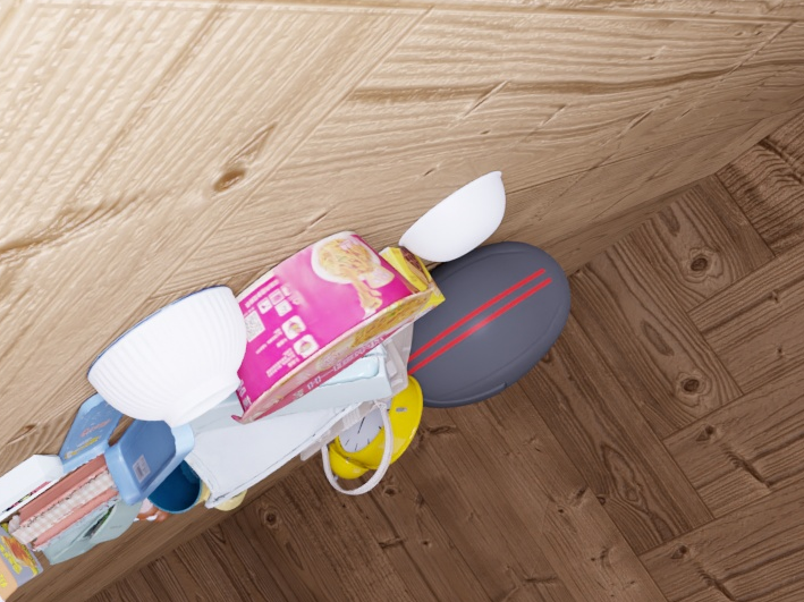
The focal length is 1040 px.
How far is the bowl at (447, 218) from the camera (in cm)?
94.8
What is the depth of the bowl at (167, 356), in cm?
72.8
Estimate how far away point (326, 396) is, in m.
0.91
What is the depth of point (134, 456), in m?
0.84
